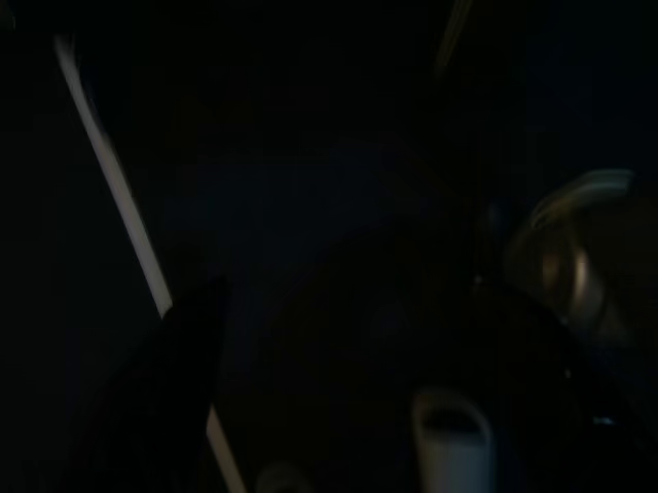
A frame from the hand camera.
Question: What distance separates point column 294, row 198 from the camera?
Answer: 663 mm.

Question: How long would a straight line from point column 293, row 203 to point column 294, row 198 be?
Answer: 9 mm.

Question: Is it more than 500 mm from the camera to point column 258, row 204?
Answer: Yes.

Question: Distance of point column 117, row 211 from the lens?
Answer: 684 mm.

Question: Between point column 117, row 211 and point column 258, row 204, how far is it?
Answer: 236 mm.

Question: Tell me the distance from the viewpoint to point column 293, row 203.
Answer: 661 mm.

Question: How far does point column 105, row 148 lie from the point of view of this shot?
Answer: 721 mm.

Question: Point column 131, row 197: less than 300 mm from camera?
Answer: No.

